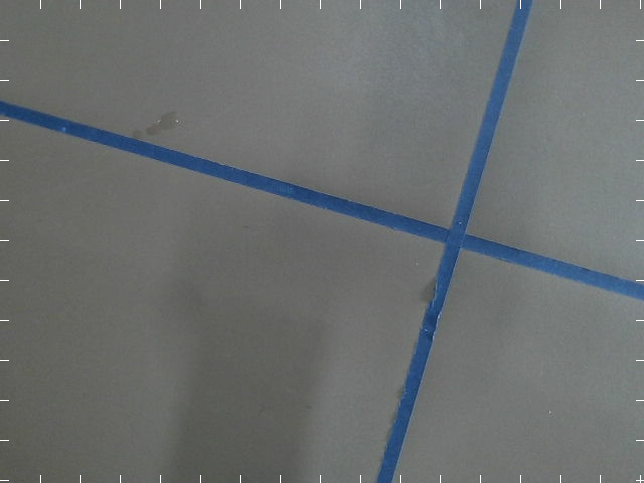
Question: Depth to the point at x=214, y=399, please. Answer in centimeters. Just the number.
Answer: 32.3

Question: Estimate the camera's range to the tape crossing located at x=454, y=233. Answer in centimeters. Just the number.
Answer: 31.8

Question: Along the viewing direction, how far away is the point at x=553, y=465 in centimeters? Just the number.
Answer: 30.9

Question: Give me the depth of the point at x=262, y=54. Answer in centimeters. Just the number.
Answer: 32.9

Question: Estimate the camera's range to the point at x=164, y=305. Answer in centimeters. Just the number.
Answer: 32.7

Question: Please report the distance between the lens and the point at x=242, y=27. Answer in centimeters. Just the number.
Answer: 33.1

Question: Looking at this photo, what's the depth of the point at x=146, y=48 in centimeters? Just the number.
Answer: 33.4

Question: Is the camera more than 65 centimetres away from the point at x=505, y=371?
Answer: No.

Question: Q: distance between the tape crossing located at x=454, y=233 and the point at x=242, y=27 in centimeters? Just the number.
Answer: 20.8

